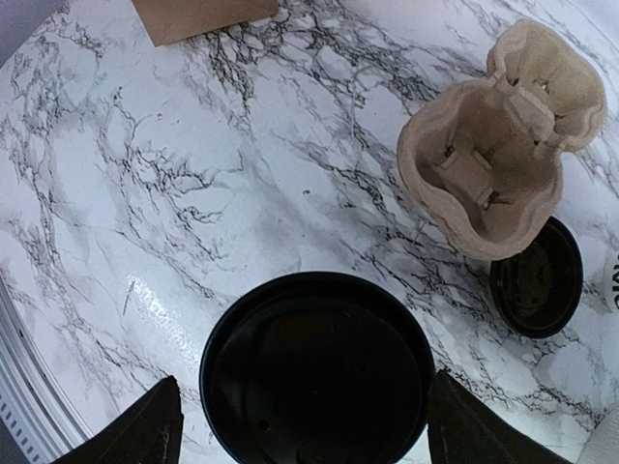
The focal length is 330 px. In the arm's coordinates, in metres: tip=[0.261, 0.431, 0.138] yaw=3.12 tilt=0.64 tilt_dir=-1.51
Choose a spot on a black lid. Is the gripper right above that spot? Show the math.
Black lid: at (316, 371)
Going straight down, the gripper lands at: (305, 398)
Gap right in the picture ≈ 0.004 m
Gap up in the picture ≈ 0.009 m
Picture right, in the arm's axes = (cos(yaw), sin(yaw)) = (cos(3.12), sin(3.12)) = (-1.000, 0.022)
Picture up, in the arm's axes = (-sin(yaw), cos(yaw)) = (-0.022, -1.000)
Move = gap right · picture right + gap up · picture up = 0.004 · (-1.000, 0.022) + 0.009 · (-0.022, -1.000) = (-0.004, -0.009) m
Target = tip + move = (0.261, 0.431) + (-0.004, -0.009) = (0.257, 0.422) m
Distance to move = √((-0.004)² + (-0.009)²) = 0.010 m
Lined up (within 0.02 m)? 0.010 < 0.02, so yes
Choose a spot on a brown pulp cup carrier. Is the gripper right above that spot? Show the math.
Brown pulp cup carrier: at (480, 150)
Going straight down, the gripper lands at: (305, 398)
Gap right in the picture ≈ 0.126 m
Gap up in the picture ≈ 0.129 m
Picture right, in the arm's axes = (cos(yaw), sin(yaw)) = (cos(3.12), sin(3.12)) = (-1.000, 0.022)
Picture up, in the arm's axes = (-sin(yaw), cos(yaw)) = (-0.022, -1.000)
Move = gap right · picture right + gap up · picture up = 0.126 · (-1.000, 0.022) + 0.129 · (-0.022, -1.000) = (-0.129, -0.126) m
Target = tip + move = (0.261, 0.431) + (-0.129, -0.126) = (0.132, 0.305) m
Distance to move = √((-0.129)² + (-0.126)²) = 0.180 m
Lined up (within 0.02 m)? 0.180 ≥ 0.02, so no
